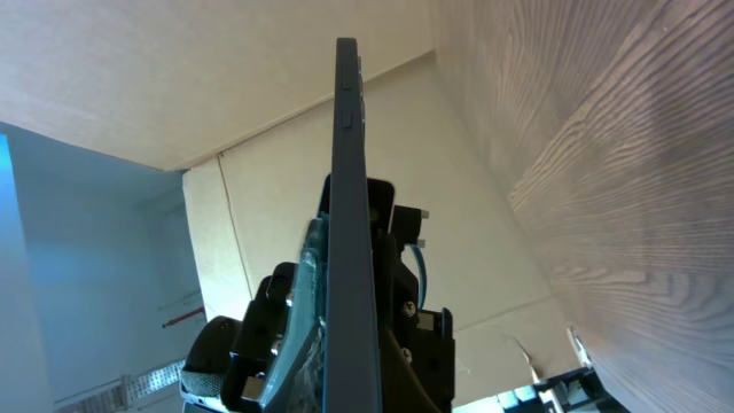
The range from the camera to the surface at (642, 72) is 243 mm.
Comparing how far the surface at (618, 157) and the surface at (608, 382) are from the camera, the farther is the surface at (608, 382).
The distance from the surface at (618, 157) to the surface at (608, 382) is 572 mm.
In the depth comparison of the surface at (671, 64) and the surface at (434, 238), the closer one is the surface at (671, 64).
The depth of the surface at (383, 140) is 932 mm.
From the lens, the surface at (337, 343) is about 64 mm away.
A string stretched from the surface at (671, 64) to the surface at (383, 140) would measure 731 mm.
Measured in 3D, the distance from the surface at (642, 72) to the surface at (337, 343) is 282 mm.
